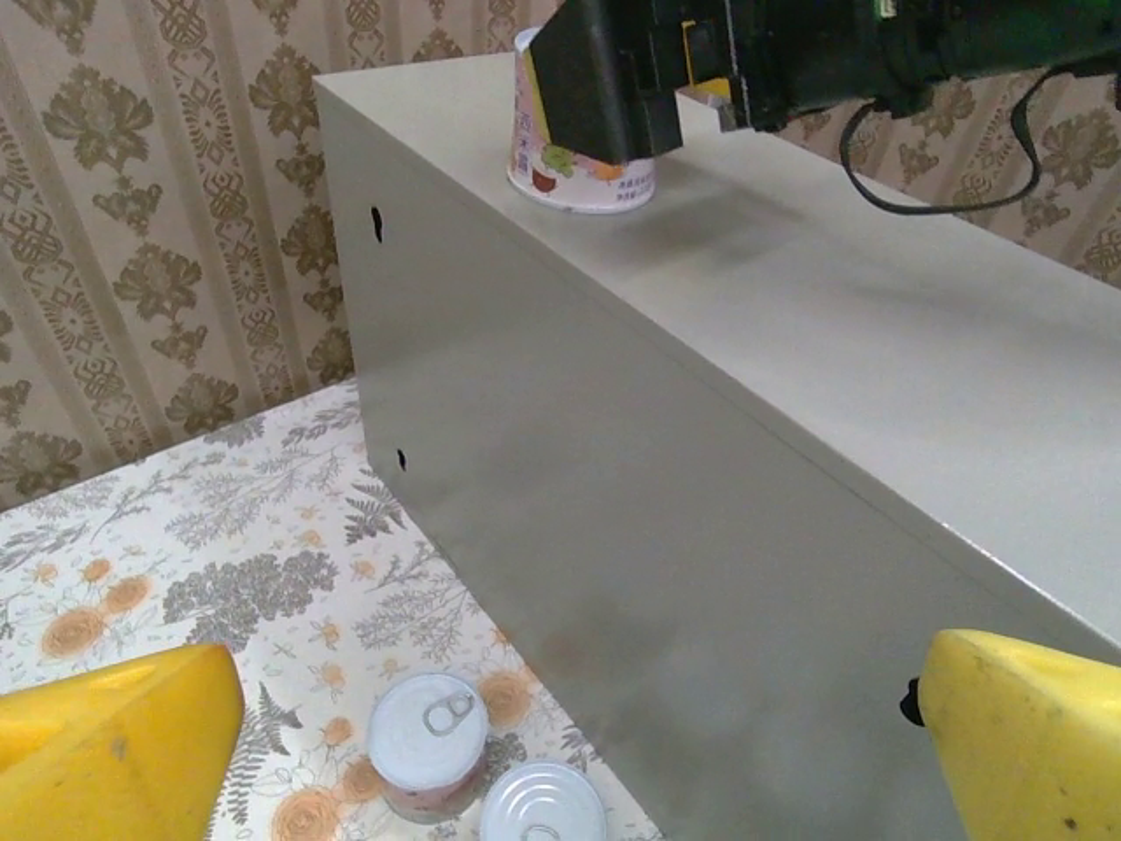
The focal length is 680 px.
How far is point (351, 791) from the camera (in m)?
0.447
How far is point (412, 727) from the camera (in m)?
0.422
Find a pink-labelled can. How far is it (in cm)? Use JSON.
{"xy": [430, 726], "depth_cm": 42.3}
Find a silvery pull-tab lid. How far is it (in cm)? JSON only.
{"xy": [543, 801], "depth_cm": 39.7}
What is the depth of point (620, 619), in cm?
36.7
